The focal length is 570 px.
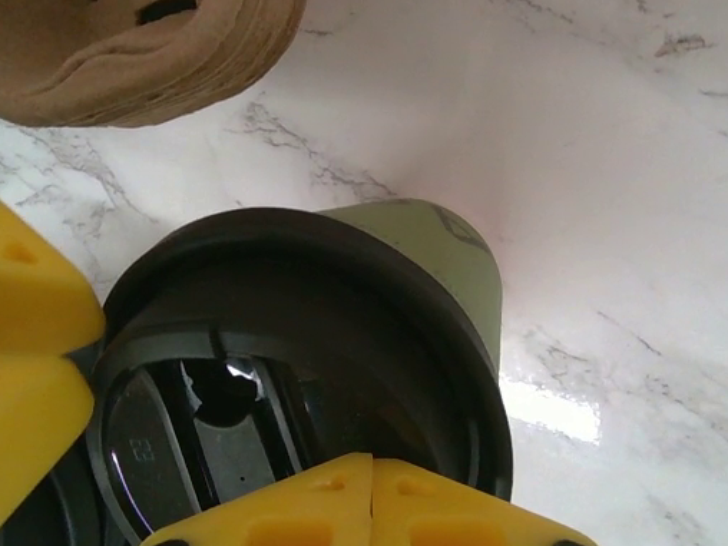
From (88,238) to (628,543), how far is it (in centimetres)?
26.1

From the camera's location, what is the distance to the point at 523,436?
21.6 centimetres

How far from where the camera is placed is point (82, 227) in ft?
0.847

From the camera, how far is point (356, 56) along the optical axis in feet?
0.645

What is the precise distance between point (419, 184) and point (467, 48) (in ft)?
0.158

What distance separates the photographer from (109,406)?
0.102 metres

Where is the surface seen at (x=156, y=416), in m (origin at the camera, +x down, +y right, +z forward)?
(0.026, -0.037, 0.101)

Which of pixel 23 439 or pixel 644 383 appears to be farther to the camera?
pixel 644 383

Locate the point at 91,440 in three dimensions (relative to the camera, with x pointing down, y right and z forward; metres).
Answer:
(0.032, -0.052, 0.107)

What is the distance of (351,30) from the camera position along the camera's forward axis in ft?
0.638

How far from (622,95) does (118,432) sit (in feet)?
0.547

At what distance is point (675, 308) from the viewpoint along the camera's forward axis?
18.6 centimetres

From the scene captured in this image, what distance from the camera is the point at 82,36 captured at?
0.589 ft

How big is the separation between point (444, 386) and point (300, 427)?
0.083ft

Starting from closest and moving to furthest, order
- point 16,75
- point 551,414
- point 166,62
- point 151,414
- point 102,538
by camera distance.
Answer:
point 151,414 → point 166,62 → point 16,75 → point 102,538 → point 551,414

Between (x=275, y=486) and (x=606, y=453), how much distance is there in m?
0.168

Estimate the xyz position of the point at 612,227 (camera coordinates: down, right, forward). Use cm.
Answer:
(-1.5, 8.2, 18.5)

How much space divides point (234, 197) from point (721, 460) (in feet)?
0.669

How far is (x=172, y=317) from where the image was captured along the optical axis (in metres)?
0.092

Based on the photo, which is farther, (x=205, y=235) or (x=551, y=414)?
(x=551, y=414)

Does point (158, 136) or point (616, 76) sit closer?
point (616, 76)

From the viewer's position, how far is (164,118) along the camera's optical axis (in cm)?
17.5

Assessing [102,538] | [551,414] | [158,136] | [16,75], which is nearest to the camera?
[16,75]
